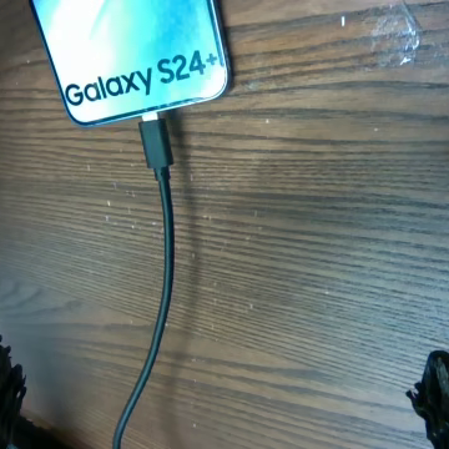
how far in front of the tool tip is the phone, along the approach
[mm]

Around 105 millimeters.

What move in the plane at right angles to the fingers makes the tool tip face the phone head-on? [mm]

Left by 37 millimeters; up by 64 millimeters.

